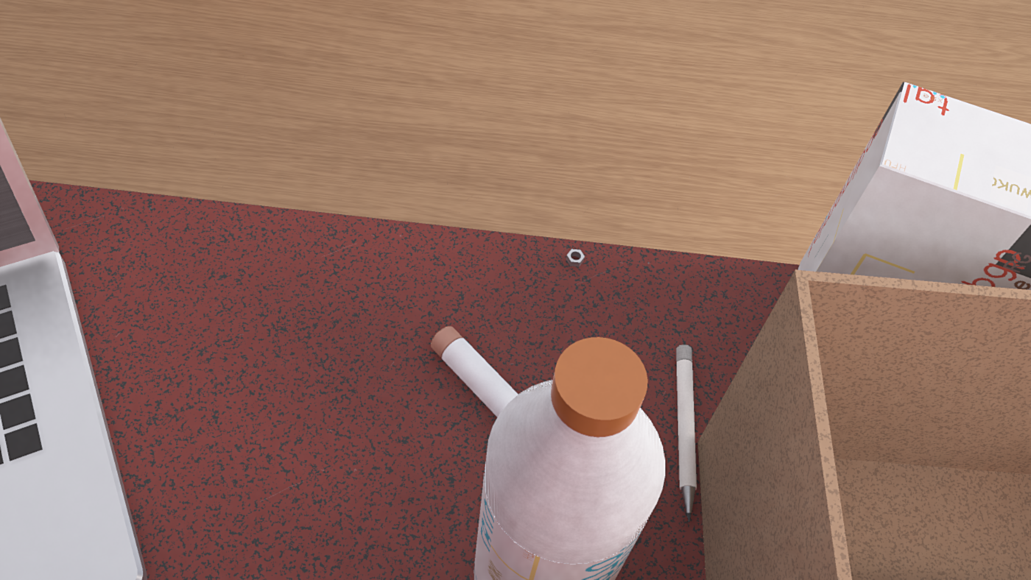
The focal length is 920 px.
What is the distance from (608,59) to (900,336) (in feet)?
5.37

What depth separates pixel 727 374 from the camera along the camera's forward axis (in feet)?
1.79

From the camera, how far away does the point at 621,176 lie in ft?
5.85

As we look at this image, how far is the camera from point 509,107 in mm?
1863

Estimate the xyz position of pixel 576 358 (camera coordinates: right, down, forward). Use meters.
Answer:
(0.020, 0.022, 0.299)

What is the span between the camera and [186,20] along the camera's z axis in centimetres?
193.7

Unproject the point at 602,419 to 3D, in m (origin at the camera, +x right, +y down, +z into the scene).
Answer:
(0.027, 0.040, 0.287)

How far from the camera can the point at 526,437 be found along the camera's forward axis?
1.064 feet

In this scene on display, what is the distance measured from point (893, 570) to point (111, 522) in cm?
40.1

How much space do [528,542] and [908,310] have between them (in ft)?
0.62

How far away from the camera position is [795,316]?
37.2 centimetres

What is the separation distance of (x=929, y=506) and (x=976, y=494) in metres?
0.03

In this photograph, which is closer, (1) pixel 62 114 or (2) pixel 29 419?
(2) pixel 29 419

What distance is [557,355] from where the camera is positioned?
54.3cm

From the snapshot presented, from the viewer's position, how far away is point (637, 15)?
2.05m

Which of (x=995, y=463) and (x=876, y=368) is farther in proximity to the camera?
(x=995, y=463)

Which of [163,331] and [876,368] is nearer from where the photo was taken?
[876,368]
